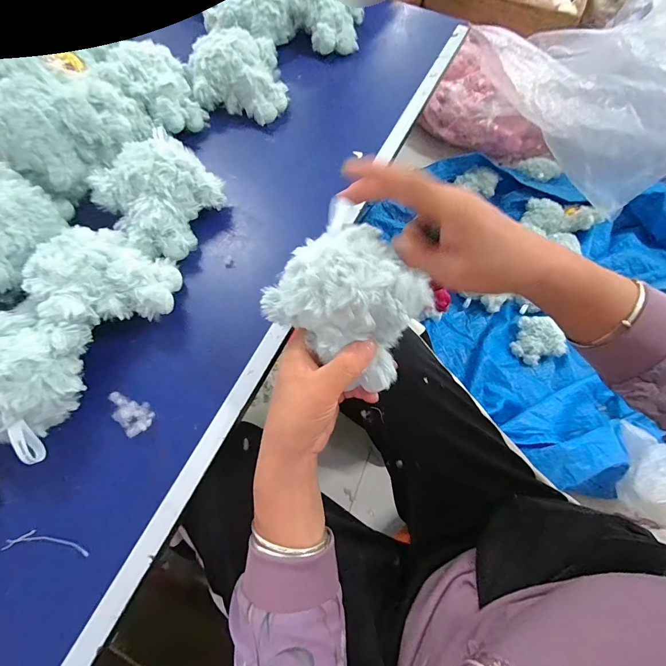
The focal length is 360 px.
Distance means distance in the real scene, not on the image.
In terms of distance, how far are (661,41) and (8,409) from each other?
1267 millimetres

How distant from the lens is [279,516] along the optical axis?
0.29m

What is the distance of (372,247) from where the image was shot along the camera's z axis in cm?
26.2

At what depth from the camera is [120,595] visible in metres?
0.28

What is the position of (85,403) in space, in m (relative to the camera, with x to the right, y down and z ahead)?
(-0.234, 0.067, 0.341)

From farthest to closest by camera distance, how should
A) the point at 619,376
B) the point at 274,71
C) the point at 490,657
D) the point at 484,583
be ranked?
the point at 274,71 → the point at 484,583 → the point at 619,376 → the point at 490,657

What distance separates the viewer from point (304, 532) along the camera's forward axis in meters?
0.29

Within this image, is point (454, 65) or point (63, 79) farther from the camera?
point (454, 65)

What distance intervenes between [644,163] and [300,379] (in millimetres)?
1045

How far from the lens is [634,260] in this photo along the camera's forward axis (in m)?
1.05

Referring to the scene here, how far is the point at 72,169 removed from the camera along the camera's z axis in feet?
1.27

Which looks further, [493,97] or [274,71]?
[493,97]

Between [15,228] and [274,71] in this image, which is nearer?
[15,228]

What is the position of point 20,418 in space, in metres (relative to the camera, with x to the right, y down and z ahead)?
(-0.253, 0.069, 0.293)

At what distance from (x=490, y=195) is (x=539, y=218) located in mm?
158

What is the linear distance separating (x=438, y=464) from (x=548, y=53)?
113.3cm

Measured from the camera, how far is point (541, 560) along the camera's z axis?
1.090 ft

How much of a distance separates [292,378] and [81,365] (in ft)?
0.65

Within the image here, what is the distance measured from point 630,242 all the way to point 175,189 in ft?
4.07

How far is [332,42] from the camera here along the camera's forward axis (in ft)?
1.77

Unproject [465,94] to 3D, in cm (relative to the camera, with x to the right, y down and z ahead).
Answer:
(40.3, -72.6, 110.2)

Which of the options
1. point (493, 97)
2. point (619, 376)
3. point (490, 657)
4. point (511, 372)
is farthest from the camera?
point (493, 97)

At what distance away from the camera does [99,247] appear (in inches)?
13.80
